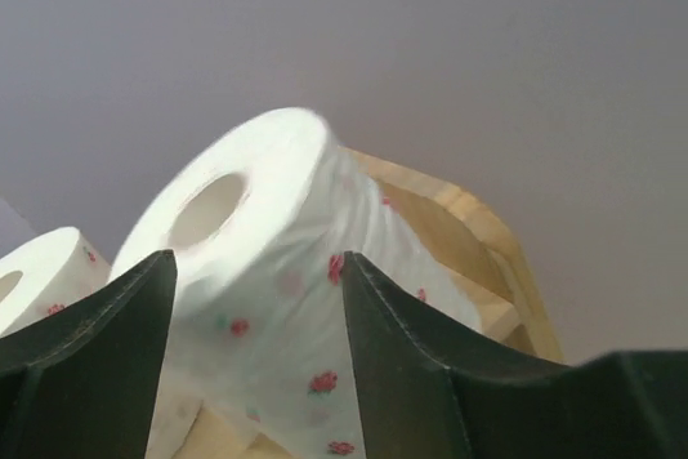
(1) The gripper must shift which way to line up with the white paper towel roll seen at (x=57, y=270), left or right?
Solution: Left, I think.
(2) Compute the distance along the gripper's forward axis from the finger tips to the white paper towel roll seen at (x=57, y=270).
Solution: 43 mm from the fingertips.
